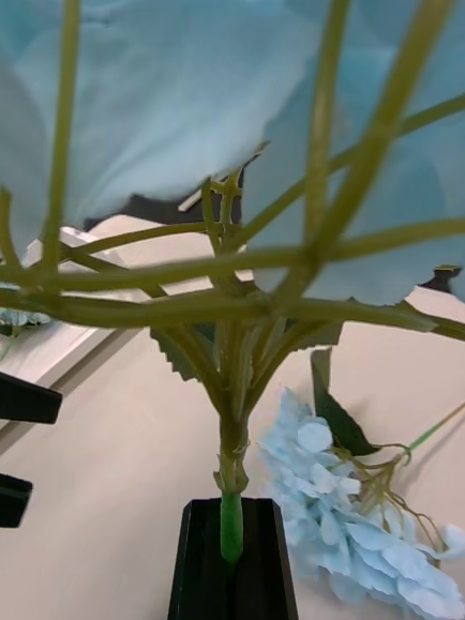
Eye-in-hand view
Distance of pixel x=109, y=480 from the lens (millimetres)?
446
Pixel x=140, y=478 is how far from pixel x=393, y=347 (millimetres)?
290
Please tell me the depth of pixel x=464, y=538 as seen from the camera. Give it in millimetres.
293
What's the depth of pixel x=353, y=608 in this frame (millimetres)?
288
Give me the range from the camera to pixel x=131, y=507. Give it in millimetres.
412
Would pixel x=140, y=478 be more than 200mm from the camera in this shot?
Yep.
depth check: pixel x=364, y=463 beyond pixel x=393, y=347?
Nope.
